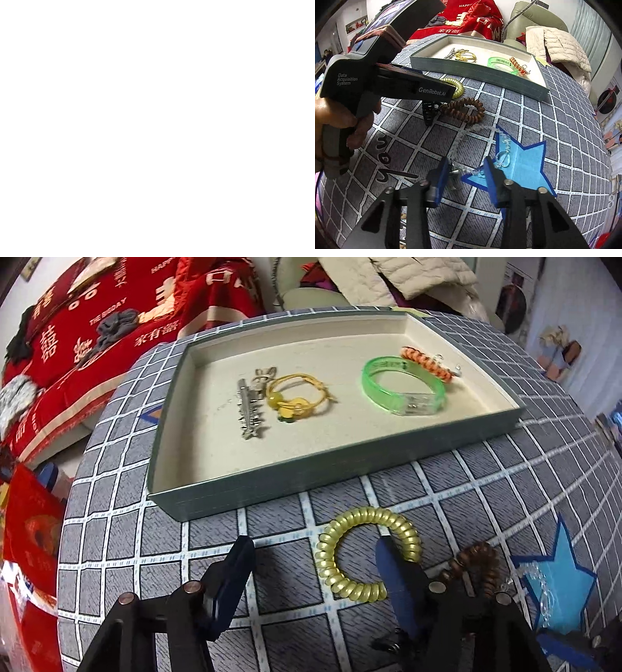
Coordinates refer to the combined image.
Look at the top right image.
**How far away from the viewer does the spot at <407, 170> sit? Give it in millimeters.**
That's 119 millimeters.

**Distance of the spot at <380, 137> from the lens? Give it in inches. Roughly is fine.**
5 inches from the camera.

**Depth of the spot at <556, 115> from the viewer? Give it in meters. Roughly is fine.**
Roughly 0.18 meters from the viewpoint.

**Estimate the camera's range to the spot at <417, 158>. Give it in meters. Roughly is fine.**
It's about 0.13 meters away.

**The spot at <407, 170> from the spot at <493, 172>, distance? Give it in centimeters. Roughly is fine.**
Approximately 9 centimeters.

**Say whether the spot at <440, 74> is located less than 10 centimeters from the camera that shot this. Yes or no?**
no

